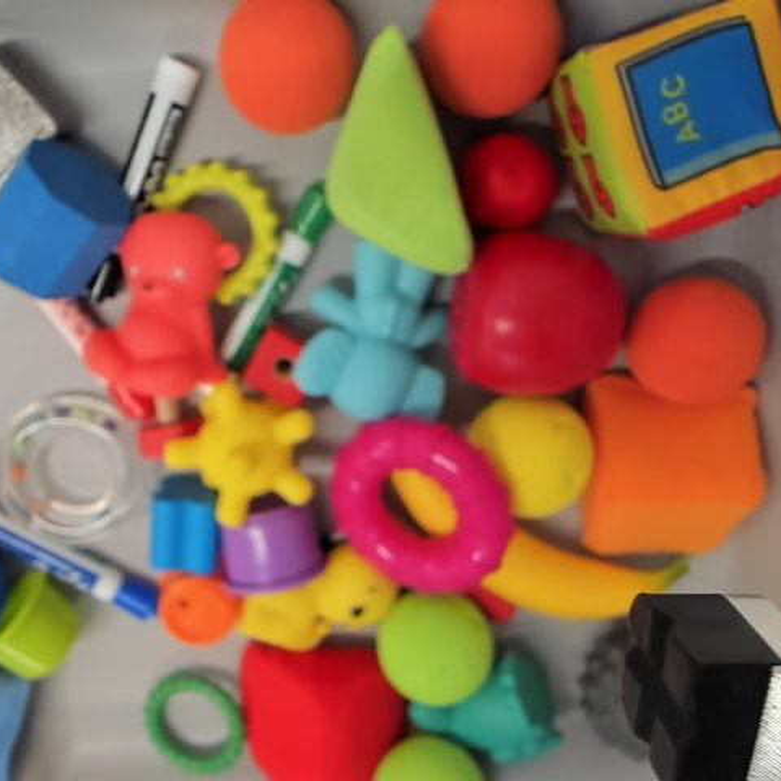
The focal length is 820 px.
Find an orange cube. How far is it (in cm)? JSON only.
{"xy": [674, 464], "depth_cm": 40.5}
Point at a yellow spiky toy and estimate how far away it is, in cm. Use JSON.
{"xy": [248, 448], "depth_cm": 39.8}
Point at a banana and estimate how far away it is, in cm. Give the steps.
Position in the image: (560, 578)
Edges: (573, 619), (587, 557)
Span in the image = √((587 - 573)² + (619 - 557)²) = 64 px
Real span ≈ 3.4 cm
Depth = focal length · real span / span in the image = 820 · 3.4 / 64 = 43.6 cm
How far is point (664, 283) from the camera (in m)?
0.39
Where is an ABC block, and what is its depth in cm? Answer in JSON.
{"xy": [682, 113], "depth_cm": 32.9}
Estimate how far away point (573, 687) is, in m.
0.49
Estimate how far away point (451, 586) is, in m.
0.41
